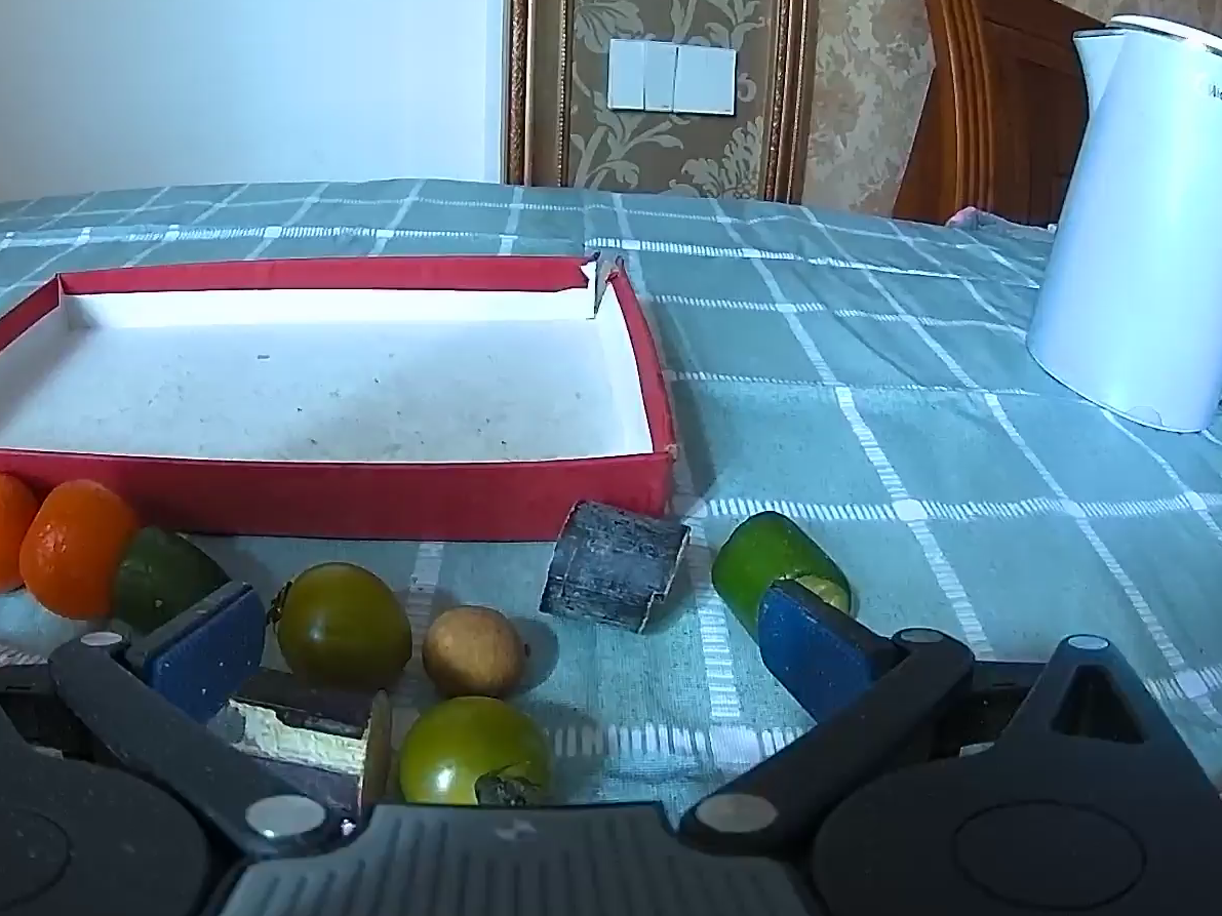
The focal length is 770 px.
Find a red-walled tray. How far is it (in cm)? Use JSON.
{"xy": [380, 396], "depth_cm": 33.4}
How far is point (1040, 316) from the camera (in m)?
0.398
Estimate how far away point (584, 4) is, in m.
0.817
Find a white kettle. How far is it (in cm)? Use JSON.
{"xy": [1149, 304], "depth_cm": 31.6}
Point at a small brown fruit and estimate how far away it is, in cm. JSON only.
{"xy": [477, 651], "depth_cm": 18.3}
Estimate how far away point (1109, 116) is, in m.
0.316
